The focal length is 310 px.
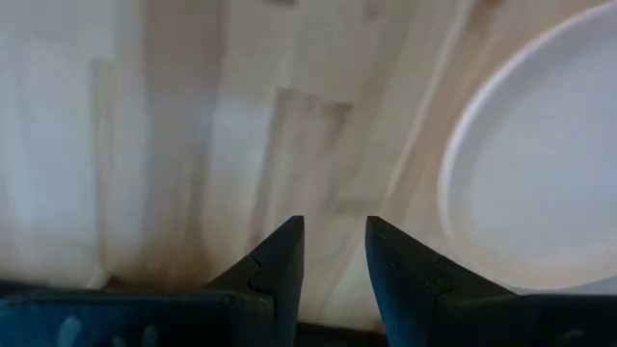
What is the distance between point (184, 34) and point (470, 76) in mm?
160

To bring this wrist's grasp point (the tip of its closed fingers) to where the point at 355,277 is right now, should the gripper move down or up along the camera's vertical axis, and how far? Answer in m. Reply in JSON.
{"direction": "down", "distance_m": 0.059}

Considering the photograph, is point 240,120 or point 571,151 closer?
point 240,120

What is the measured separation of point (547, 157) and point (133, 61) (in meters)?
0.260

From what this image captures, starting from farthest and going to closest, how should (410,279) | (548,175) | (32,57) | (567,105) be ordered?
(548,175) → (567,105) → (32,57) → (410,279)

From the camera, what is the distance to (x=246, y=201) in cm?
20.6

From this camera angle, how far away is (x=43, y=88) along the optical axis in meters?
0.168

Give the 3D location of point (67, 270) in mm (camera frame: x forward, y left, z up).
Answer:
(222, 175, -68)

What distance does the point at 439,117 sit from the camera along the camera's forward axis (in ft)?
0.620

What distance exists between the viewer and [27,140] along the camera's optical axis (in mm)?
180

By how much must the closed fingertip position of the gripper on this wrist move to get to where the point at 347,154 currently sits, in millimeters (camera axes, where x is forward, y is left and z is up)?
(86, -13, 33)

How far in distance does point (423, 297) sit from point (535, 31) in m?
0.180

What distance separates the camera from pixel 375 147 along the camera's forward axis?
0.640 ft

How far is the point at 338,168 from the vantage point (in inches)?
7.86

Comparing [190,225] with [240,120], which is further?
[190,225]

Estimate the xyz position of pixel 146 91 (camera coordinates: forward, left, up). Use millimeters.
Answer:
(172, 91, 47)

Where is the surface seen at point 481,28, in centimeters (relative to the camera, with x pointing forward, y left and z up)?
(16.9, -9.3, 8.1)

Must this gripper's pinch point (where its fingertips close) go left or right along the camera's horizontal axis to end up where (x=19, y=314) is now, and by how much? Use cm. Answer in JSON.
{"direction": "left", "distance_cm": 4.3}

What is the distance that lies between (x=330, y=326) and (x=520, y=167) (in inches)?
7.47

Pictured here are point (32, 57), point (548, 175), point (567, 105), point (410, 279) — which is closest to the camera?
point (410, 279)

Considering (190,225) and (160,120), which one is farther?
(190,225)

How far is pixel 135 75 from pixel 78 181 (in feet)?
0.263

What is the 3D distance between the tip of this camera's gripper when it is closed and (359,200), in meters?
0.104

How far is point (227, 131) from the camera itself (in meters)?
0.185

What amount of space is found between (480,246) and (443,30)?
0.520 ft

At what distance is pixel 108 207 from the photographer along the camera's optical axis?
202 millimetres

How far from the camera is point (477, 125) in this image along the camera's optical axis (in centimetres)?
19.3
